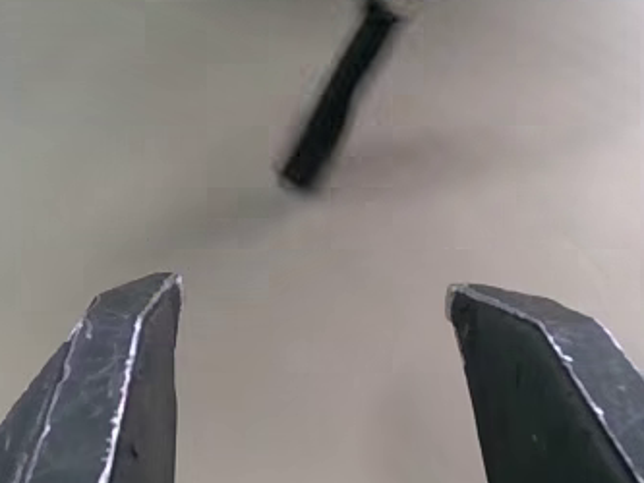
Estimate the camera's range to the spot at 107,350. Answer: 7.1 cm or so.
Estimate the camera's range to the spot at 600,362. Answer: 7.4 cm or so.
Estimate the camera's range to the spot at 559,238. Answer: 14.6 cm or so.
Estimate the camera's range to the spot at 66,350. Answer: 7.1 cm or so.
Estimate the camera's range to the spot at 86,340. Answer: 7.2 cm or so.
